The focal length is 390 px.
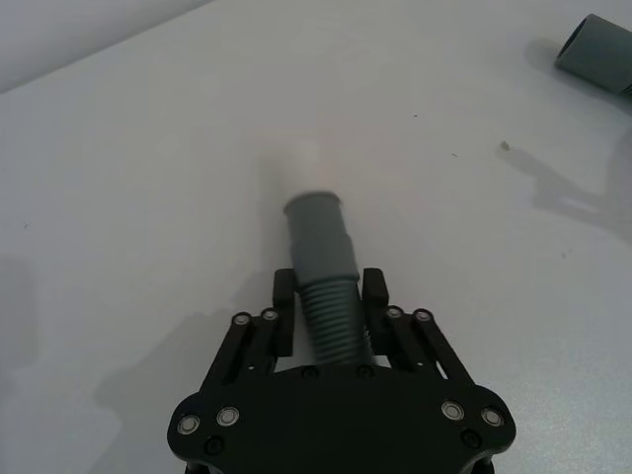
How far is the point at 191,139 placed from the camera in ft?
0.62

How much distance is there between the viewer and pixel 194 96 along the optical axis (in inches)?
7.95

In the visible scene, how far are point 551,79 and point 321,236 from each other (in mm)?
186

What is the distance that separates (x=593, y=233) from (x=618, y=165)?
5.5 centimetres

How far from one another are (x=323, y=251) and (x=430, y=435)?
0.278 feet

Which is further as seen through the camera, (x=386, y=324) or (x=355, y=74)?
(x=355, y=74)

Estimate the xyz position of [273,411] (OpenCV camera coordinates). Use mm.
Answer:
(-11, 46, 103)

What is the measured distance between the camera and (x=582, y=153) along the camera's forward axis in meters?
0.21

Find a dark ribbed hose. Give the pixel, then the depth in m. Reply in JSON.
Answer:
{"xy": [330, 317], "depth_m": 0.155}

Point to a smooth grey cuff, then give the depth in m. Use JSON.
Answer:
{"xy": [320, 237], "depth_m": 0.167}

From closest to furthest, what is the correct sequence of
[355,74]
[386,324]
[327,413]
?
[327,413] → [386,324] → [355,74]

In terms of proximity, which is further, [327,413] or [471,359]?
[471,359]

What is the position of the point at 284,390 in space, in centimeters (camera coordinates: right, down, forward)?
(-0.8, 4.3, 10.9)

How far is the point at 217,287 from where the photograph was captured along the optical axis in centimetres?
16.5

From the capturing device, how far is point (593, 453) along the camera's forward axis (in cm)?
14.6

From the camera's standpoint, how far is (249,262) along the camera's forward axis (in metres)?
0.17

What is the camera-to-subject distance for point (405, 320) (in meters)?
0.15

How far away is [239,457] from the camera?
0.09m
